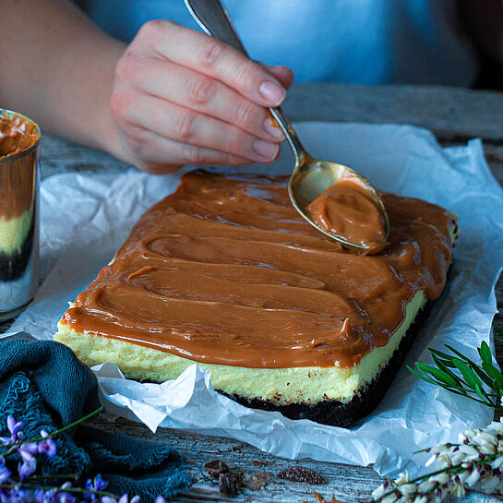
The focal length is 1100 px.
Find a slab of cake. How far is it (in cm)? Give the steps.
Pixel: (262, 297)
Opposite edges: (77, 297), (437, 297)
Apparent size = 437 − 77 = 360 px
True size ≈ 15.6 cm
Distance = focal length × true size / apparent size = 1100 × 15.6 / 360 = 47.7 cm
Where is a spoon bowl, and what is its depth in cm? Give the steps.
Pixel: (318, 183)
Opposite edges: (294, 169), (388, 235)
Apparent size = √((388 − 294)² + (235 − 169)²) = 115 px
True size ≈ 6.0 cm
Distance = focal length × true size / apparent size = 1100 × 6.0 / 115 = 57.4 cm
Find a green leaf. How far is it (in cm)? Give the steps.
Pixel: (437, 374)
Opposite edges: (415, 364), (457, 384)
Apparent size = √((457 − 415)² + (384 − 364)²) = 47 px
True size ≈ 1.9 cm
Distance = focal length × true size / apparent size = 1100 × 1.9 / 47 = 44.5 cm
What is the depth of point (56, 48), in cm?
65.3
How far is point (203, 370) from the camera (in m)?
0.438
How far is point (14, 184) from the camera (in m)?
0.499
